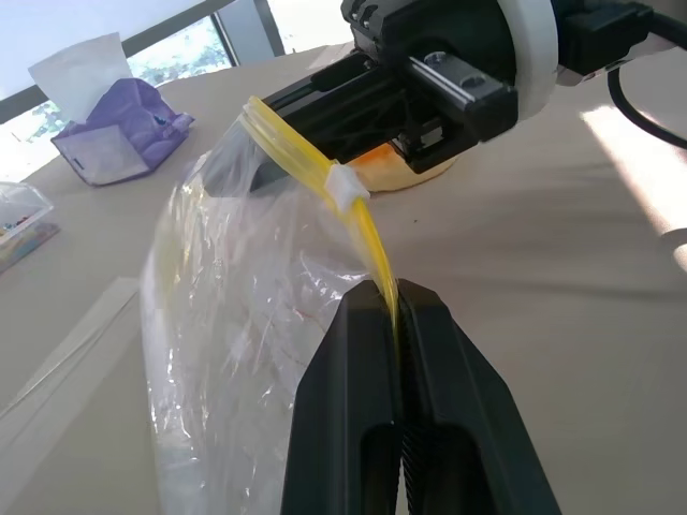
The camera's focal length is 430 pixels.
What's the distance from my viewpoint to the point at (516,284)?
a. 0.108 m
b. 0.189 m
b
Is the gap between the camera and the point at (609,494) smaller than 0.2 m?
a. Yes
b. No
a
